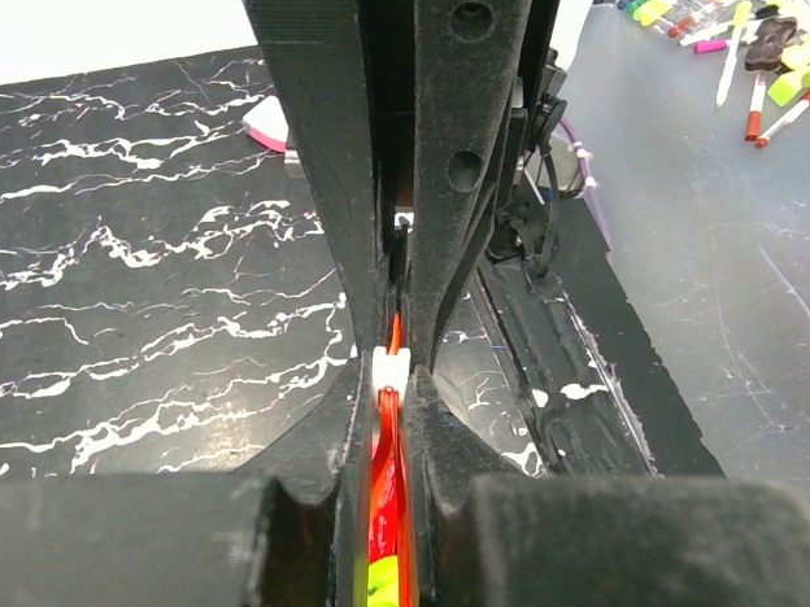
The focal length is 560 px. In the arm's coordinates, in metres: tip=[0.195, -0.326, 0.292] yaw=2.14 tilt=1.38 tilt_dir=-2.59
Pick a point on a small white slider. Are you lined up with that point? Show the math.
Small white slider: pixel (390, 368)
Spot straight below the gripper: (353, 529)
Gap right in the image ≈ -0.001 m
Gap up in the image ≈ -0.002 m
Image right, in the arm's axes = (cos(yaw), sin(yaw)) = (cos(2.14), sin(2.14)) = (-0.539, 0.842)
Image up, in the arm's axes = (-sin(yaw), cos(yaw)) = (-0.842, -0.539)
Move = gap right × image right + gap up × image up = -0.001 × (-0.539, 0.842) + (-0.002) × (-0.842, -0.539) = (0.002, 0.000) m
Goal = tip + move = (0.195, -0.326) + (0.002, 0.000) = (0.197, -0.326) m
Distance to move = √(0.002² + 0.000²) = 0.002 m
Lined up (within 0.02 m)? 0.002 < 0.02, so yes
